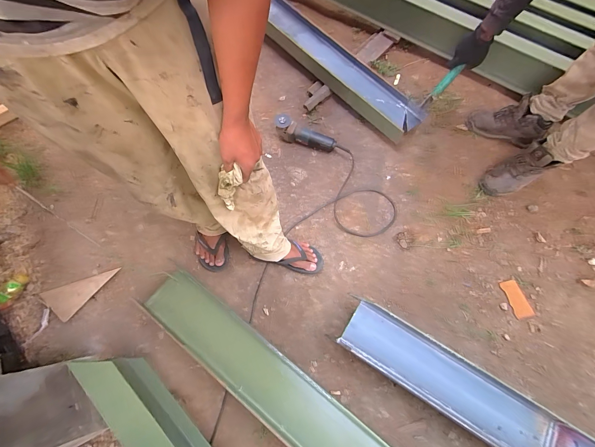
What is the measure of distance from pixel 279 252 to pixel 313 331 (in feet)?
0.928

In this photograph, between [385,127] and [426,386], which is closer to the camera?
[426,386]

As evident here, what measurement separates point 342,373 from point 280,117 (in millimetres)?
964

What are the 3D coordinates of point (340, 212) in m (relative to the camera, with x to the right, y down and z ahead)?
(0.164, -0.043, 1.067)

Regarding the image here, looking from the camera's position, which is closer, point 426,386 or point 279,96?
point 426,386

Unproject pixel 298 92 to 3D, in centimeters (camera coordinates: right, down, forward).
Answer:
(0.3, -61.9, 133.1)

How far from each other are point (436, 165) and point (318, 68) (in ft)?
2.281

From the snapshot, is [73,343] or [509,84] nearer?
[73,343]

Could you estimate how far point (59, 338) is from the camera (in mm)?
922

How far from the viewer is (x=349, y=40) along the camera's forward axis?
4.732 feet

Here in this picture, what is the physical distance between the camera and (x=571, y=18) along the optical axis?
3.937ft

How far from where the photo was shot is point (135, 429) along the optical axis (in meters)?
0.620

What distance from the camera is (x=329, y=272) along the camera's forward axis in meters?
0.993

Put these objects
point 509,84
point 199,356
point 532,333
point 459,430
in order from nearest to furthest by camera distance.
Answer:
point 199,356 < point 459,430 < point 532,333 < point 509,84

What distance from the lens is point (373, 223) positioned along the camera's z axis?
1.067 m

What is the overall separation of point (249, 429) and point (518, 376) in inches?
33.87

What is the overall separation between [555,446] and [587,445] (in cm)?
7.5

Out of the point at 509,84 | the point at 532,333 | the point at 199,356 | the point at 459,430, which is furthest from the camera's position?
the point at 509,84

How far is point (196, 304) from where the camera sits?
2.690 feet

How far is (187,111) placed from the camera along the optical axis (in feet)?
1.623

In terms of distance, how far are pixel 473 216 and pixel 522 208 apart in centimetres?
21.7

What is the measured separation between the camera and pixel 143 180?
60.2 centimetres

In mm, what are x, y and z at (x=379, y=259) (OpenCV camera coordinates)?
(298, 131, 1018)
